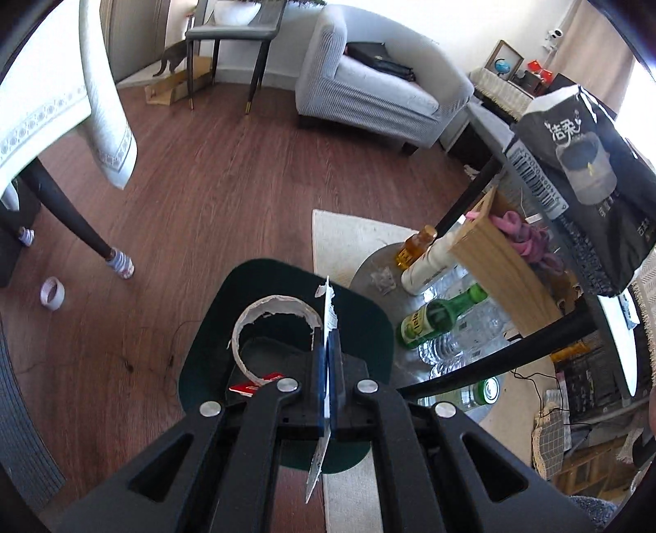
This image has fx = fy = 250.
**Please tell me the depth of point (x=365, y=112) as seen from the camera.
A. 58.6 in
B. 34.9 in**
B

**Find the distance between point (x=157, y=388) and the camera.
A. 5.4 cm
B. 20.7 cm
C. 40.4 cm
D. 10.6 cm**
C

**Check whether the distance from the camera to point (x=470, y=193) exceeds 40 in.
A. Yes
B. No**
B

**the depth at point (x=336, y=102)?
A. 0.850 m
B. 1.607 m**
A

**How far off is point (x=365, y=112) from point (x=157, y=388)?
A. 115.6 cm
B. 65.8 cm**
A

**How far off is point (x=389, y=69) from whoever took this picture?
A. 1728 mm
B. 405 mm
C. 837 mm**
C

